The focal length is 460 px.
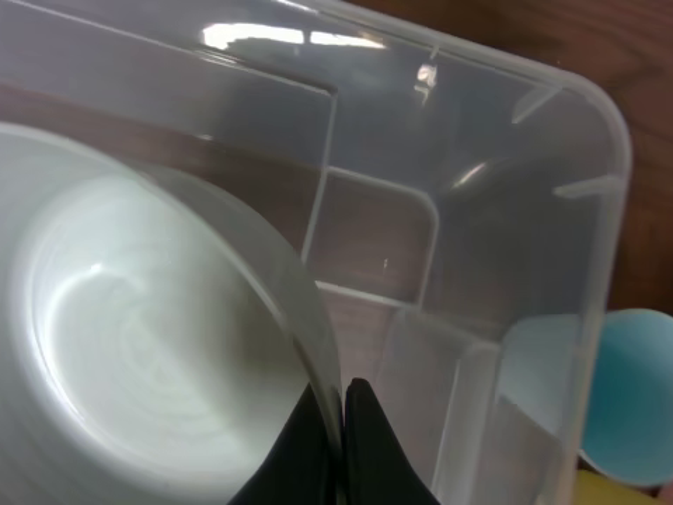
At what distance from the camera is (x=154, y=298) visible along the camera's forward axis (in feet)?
0.399

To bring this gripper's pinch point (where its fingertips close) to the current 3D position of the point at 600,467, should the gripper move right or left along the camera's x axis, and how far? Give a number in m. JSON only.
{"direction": "right", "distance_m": 0.119}

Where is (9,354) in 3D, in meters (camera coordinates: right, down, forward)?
(-0.091, 0.028, 0.125)

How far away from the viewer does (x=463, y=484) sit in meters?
0.270

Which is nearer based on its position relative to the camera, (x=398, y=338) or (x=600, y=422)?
(x=600, y=422)

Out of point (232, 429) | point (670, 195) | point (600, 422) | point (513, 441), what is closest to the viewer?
point (232, 429)

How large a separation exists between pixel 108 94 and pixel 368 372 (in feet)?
0.690

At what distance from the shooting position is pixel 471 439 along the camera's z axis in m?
0.272

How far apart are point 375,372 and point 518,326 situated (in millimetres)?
93

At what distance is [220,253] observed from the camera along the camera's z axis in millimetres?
114

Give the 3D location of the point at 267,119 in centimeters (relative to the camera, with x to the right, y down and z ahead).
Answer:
(-3.5, -6.8, 23.3)

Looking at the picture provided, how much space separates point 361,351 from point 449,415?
0.067 metres

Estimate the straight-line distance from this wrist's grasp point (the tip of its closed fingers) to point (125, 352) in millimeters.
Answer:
66

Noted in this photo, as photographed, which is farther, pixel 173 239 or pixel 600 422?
pixel 600 422

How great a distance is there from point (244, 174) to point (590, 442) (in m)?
0.223

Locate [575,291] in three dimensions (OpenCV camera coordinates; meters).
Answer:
(0.151, 0.024, 0.287)

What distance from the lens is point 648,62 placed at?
30.5 centimetres

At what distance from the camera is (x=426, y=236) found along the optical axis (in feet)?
0.902

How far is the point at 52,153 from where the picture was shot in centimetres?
10.5

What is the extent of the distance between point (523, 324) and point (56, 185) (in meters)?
0.256

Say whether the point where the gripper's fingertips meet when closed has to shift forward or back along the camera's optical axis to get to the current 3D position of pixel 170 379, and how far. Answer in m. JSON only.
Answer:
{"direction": "forward", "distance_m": 0.031}

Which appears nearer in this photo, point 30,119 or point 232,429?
point 232,429

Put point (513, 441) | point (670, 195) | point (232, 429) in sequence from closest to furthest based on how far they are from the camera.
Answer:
point (232, 429) → point (513, 441) → point (670, 195)

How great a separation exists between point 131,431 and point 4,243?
6.2cm

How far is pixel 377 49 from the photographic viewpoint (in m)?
0.148

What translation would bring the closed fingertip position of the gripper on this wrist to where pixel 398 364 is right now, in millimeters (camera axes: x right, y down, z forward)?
(37, 31, 173)

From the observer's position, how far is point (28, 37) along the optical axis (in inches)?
7.89
